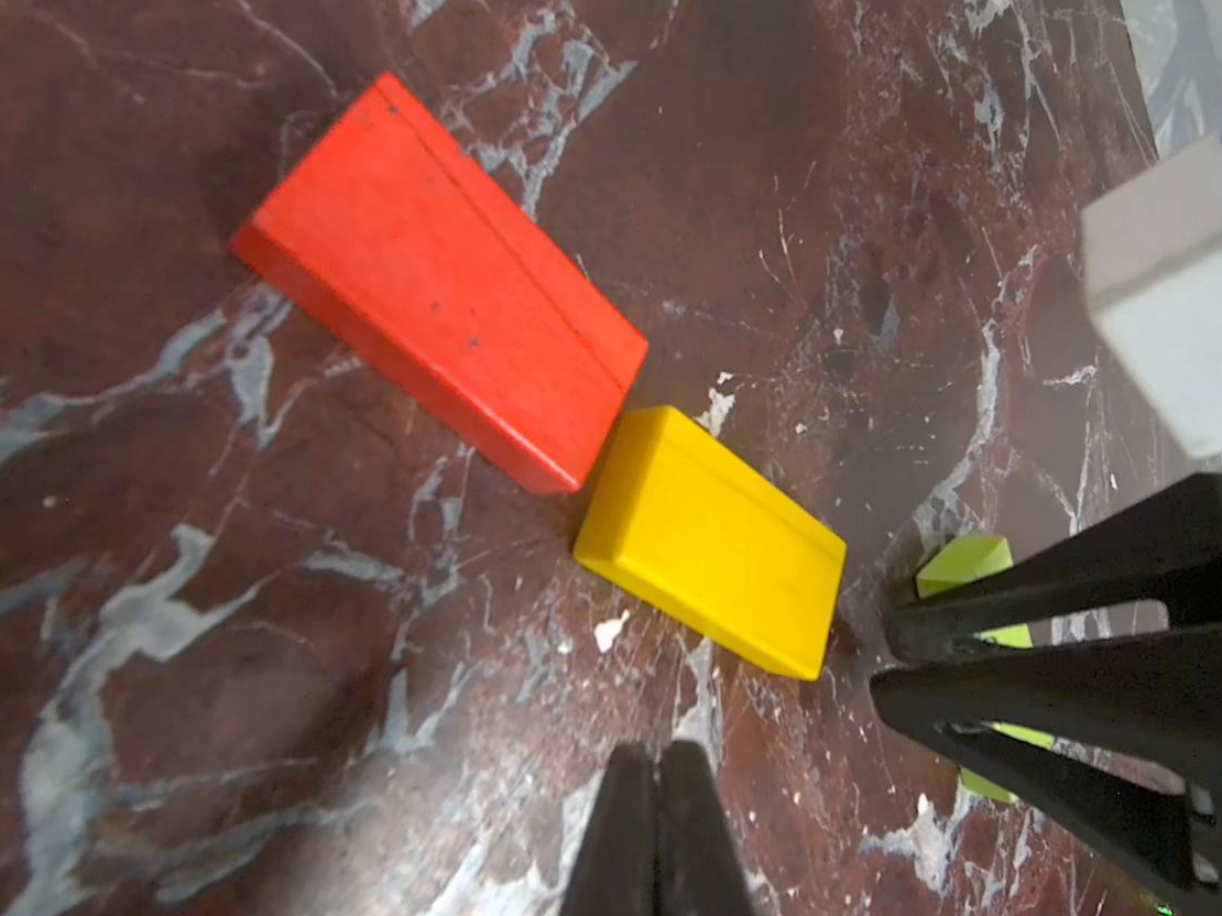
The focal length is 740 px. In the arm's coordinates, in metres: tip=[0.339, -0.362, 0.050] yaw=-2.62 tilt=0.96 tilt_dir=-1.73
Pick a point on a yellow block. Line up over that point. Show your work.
Yellow block: pixel (697, 536)
Where the gripper would land: (510, 729)
Error right in the picture ~ 0.028 m
Error up in the picture ~ 0.029 m
Picture right, in the arm's axes = (cos(yaw), sin(yaw)) = (cos(-2.62), sin(-2.62)) = (-0.867, -0.498)
Picture up, in the arm's axes = (-sin(yaw), cos(yaw)) = (0.498, -0.867)
Move = error right * picture right + error up * picture up = 0.028 * (-0.867, -0.498) + 0.029 * (0.498, -0.867) = (-0.010, -0.039) m
Target = tip + move = (0.339, -0.362) + (-0.010, -0.039) = (0.329, -0.401) m
Length of the move = sqrt((-0.010)**2 + (-0.039)**2) = 0.040 m
Already lined up (within 0.02 m)? 0.040 >= 0.02, so no
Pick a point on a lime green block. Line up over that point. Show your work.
Lime green block: pixel (983, 549)
Where the gripper would land: (510, 729)
Error right in the picture ~ 0.146 m
Error up in the picture ~ 0.026 m
Picture right, in the arm's axes = (cos(yaw), sin(yaw)) = (cos(-2.62), sin(-2.62)) = (-0.867, -0.498)
Picture up, in the arm's axes = (-sin(yaw), cos(yaw)) = (0.498, -0.867)
Move = error right * picture right + error up * picture up = 0.146 * (-0.867, -0.498) + 0.026 * (0.498, -0.867) = (-0.114, -0.095) m
Target = tip + move = (0.339, -0.362) + (-0.114, -0.095) = (0.225, -0.457) m
Length of the move = sqrt((-0.114)**2 + (-0.095)**2) = 0.148 m
Already lined up (within 0.02 m)? 0.148 >= 0.02, so no
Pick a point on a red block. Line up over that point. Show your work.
Red block: pixel (389, 238)
Where the gripper would land: (510, 729)
Error right in the picture ~ -0.032 m
Error up in the picture ~ 0.067 m
Picture right, in the arm's axes = (cos(yaw), sin(yaw)) = (cos(-2.62), sin(-2.62)) = (-0.867, -0.498)
Picture up, in the arm's axes = (-sin(yaw), cos(yaw)) = (0.498, -0.867)
Move = error right * picture right + error up * picture up = -0.032 * (-0.867, -0.498) + 0.067 * (0.498, -0.867) = (0.061, -0.042) m
Target = tip + move = (0.339, -0.362) + (0.061, -0.042) = (0.400, -0.404) m
Length of the move = sqrt(0.061**2 + (-0.042)**2) = 0.074 m
Already lined up (within 0.02 m)? 0.074 >= 0.02, so no
